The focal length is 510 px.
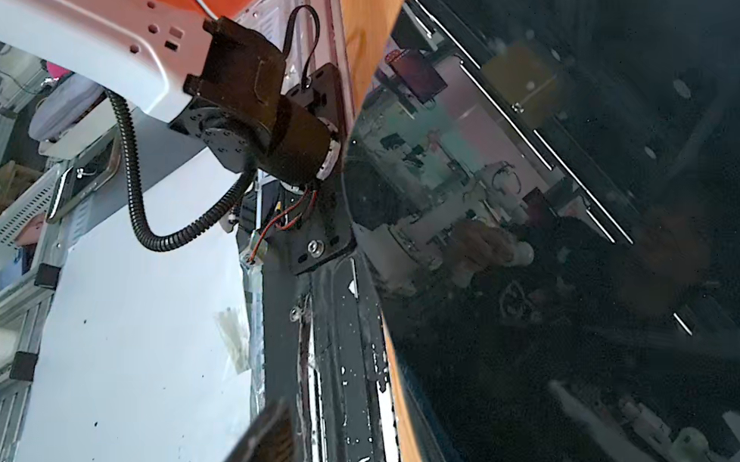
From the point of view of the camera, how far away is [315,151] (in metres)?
0.443

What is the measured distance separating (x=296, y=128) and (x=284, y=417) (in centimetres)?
35.0

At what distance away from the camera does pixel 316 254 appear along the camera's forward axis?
43.6 centimetres

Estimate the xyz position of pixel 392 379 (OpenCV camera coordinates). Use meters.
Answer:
(0.017, 0.089, 0.363)

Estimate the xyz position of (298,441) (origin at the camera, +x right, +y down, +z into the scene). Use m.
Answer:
(-0.048, 0.134, 0.397)

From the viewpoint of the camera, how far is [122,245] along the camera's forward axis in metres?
0.663

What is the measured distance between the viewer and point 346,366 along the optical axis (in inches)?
15.50

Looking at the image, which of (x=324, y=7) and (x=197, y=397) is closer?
(x=197, y=397)

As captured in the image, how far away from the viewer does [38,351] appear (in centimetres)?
70.2

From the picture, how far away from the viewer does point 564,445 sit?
8.3cm

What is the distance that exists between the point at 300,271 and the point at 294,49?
259mm

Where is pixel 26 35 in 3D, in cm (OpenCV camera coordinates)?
(-20.3, -11.1, 30.7)

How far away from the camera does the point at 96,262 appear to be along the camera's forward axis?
0.691 meters

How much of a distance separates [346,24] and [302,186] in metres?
0.183

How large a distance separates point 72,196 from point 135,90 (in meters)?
0.552

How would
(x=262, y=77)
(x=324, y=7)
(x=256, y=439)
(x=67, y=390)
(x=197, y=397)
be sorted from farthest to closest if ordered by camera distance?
(x=67, y=390), (x=324, y=7), (x=197, y=397), (x=262, y=77), (x=256, y=439)

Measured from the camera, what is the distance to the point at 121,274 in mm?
642

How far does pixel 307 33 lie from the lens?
1.841 feet

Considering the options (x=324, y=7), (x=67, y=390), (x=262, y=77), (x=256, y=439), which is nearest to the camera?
(x=256, y=439)

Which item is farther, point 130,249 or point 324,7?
point 130,249

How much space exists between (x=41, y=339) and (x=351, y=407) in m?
0.513

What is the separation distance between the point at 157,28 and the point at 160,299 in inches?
12.18

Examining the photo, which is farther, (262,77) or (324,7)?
(324,7)
